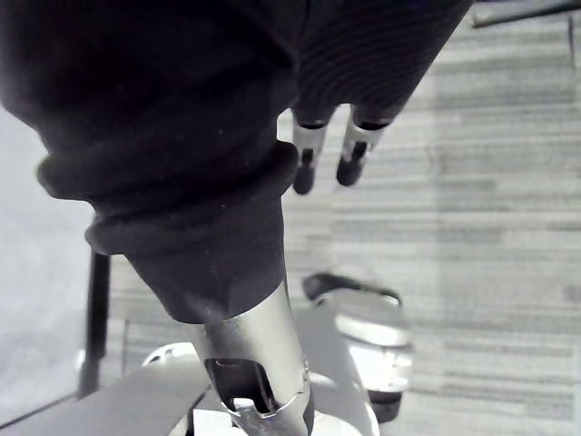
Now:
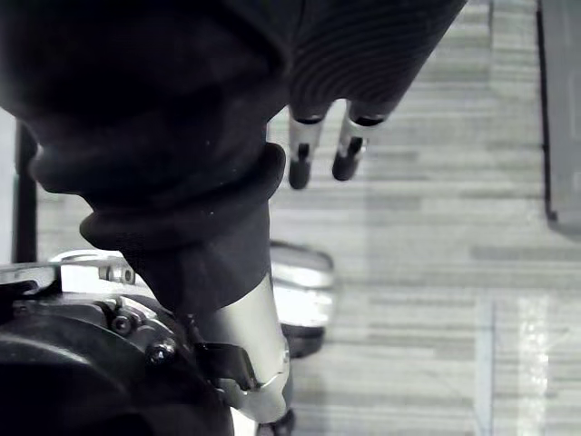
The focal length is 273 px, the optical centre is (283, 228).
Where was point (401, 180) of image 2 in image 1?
[477, 211]
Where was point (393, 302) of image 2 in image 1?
[473, 347]
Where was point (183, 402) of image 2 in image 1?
out of view
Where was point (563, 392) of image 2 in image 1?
out of view
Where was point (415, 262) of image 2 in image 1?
[498, 303]
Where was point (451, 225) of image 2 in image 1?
[540, 261]
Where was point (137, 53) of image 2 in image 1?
on the gripper
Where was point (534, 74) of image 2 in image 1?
out of view
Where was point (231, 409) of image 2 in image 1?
out of view
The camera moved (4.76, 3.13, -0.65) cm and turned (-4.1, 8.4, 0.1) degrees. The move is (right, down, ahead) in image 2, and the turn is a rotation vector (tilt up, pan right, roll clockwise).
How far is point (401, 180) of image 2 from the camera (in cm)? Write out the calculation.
In image 1: (477, 211)
Lens distortion: small
Corrected for the turn = (477, 211) rotated by (4.1, -8.4, -0.1) degrees = (423, 193)
Disparity in x = 423 - 401 = 22 px
Pixels from centre = 423 - 283 = 140 px
Depth = (focal length * move right - pixels from centre * move ahead) / disparity = (273 * 4.76 - 140 * (-0.65)) / 22 = (1299.48 - (-91)) / 22 = 1390.48 / 22 = 63.2 cm
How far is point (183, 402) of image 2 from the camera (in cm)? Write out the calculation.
In image 1: out of view, so can't triangulate
Depth ≈ 10.2 cm
